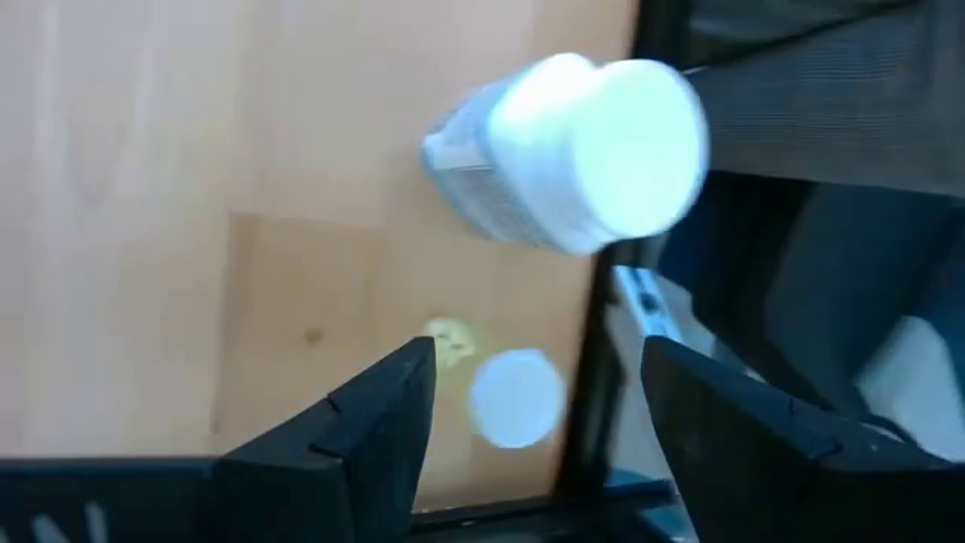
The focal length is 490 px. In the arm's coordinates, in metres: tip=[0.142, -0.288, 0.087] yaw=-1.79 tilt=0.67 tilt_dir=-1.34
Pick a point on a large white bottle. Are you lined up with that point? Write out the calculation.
Large white bottle: at (581, 151)
Where the gripper would land, going straight down: (397, 319)
Gap right in the image ≈ 0.007 m
Gap up in the image ≈ 0.046 m
Image right, in the arm's axes = (cos(yaw), sin(yaw)) = (cos(-1.79), sin(-1.79)) = (-0.217, -0.976)
Image up, in the arm's axes = (-sin(yaw), cos(yaw)) = (0.976, -0.217)
Move = gap right * image right + gap up * image up = 0.007 * (-0.217, -0.976) + 0.046 * (0.976, -0.217) = (0.043, -0.017) m
Goal = tip + move = (0.142, -0.288) + (0.043, -0.017) = (0.185, -0.305) m
Length of the move = sqrt(0.043^2 + (-0.017)^2) = 0.046 m
Lined up (within 0.02 m)? 0.046 >= 0.02, so no
